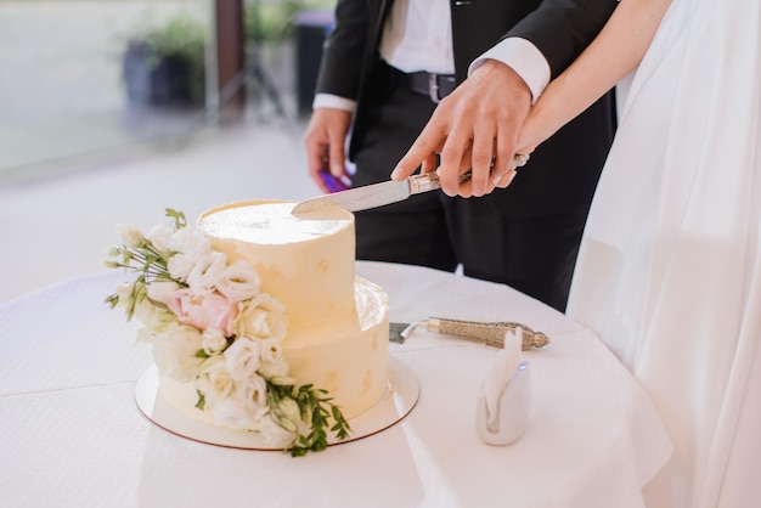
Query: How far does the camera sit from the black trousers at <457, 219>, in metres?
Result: 2.094 m
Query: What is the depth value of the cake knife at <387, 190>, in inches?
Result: 61.7 in
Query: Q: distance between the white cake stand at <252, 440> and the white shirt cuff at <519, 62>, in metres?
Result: 0.576 m
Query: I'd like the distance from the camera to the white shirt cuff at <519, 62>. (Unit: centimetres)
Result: 169.0 cm
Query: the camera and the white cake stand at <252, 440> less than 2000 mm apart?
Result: yep
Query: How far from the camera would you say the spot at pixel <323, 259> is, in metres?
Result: 1.448 m
